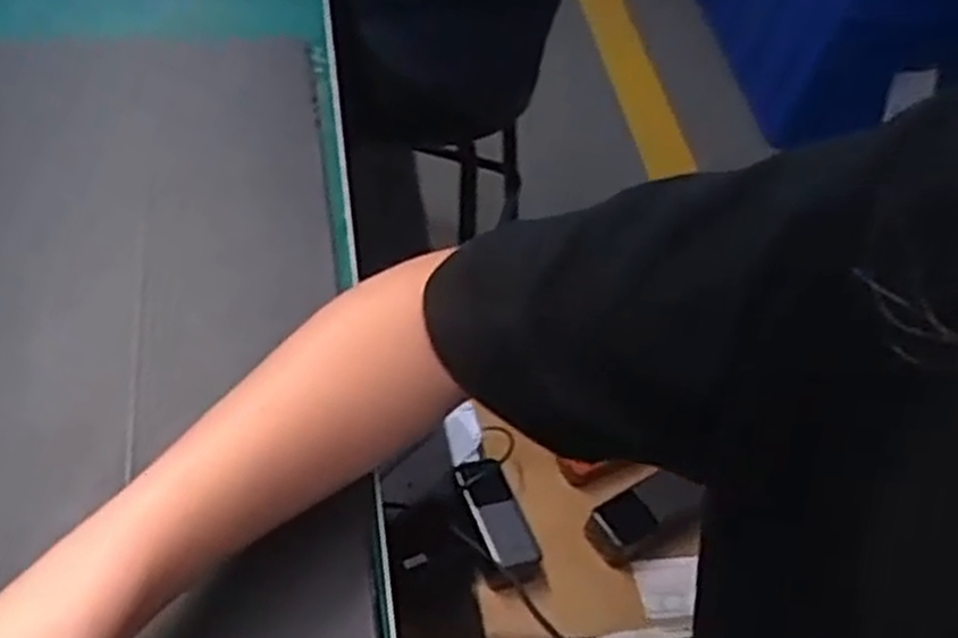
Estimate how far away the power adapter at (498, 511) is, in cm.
98.3
